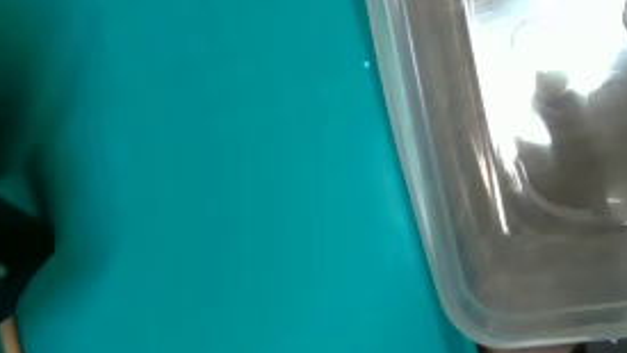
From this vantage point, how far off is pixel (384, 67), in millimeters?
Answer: Maybe 215 mm.
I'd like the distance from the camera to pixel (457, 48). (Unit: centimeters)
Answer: Looks like 30.0 cm.
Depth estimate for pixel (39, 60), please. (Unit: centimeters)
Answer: 36.8 cm from the camera.
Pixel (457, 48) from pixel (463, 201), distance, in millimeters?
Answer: Looks like 61 mm.
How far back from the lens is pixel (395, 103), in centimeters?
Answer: Looks like 21.4 cm.
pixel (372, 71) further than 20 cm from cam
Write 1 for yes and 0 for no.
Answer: 1
